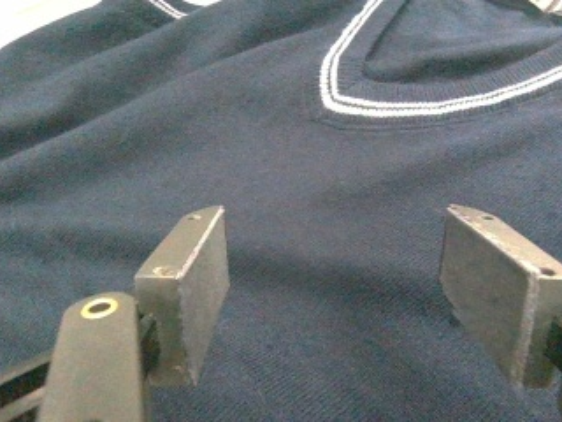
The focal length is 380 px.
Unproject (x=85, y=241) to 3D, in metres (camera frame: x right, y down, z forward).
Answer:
(-0.090, 0.014, 0.180)

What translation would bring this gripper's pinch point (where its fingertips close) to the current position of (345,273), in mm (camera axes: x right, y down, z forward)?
(13, 20, 50)

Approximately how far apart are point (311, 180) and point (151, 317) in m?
0.128

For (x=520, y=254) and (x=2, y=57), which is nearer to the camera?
(x=520, y=254)

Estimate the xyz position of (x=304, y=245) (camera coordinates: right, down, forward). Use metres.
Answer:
(0.011, 0.015, 0.172)

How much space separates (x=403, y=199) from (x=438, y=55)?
98 millimetres

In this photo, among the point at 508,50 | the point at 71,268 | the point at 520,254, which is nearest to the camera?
the point at 520,254

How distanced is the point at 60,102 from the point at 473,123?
22.2 cm

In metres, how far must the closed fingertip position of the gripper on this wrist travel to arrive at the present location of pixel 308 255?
0.059

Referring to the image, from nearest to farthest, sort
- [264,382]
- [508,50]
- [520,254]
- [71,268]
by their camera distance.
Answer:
1. [520,254]
2. [264,382]
3. [71,268]
4. [508,50]

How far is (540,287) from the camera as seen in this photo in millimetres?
66

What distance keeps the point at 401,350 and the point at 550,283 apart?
0.282 ft

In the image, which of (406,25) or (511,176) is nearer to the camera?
(511,176)

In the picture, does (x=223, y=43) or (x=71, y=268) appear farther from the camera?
(x=223, y=43)

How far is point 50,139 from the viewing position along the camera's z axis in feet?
0.691

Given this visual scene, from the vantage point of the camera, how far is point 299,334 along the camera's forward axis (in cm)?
15.1

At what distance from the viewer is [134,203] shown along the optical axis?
18.9 cm

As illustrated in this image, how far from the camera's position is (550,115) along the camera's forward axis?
7.37 inches

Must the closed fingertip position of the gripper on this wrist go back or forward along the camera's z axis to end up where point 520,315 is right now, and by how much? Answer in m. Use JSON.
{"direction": "back", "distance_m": 0.042}

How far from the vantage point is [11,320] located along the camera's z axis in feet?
0.536

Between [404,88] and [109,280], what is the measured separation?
17.6 cm

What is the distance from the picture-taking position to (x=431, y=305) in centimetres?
14.9

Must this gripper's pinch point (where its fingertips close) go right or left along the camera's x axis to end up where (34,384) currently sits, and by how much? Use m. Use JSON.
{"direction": "left", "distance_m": 0.055}

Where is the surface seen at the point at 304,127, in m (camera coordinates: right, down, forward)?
(0.013, -0.044, 0.202)

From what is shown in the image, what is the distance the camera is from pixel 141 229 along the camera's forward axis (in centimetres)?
18.1

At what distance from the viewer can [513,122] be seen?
188 mm

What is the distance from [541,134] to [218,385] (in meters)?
0.189
